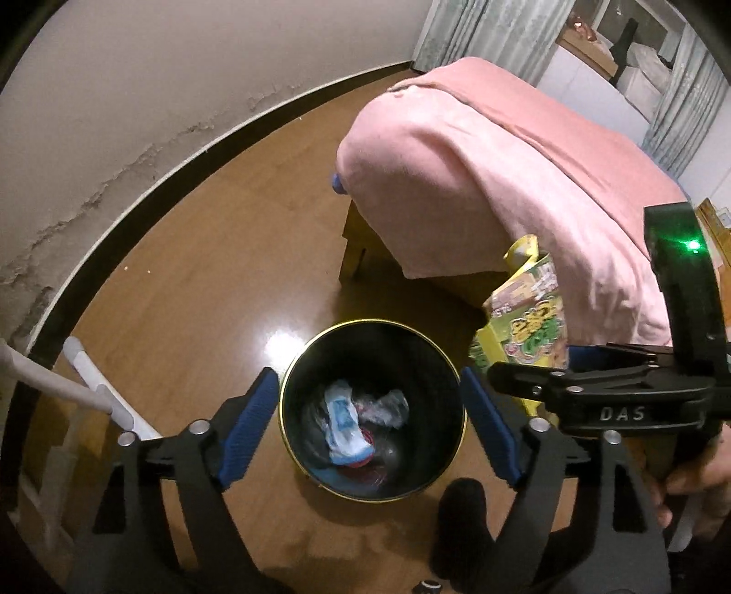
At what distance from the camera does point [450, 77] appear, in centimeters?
58.1 cm
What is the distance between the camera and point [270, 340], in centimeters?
56.5 cm
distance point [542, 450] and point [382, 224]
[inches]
12.9 in
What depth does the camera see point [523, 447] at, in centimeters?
6.8 cm
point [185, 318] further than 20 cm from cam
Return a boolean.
True
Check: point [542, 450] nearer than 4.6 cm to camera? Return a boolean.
False
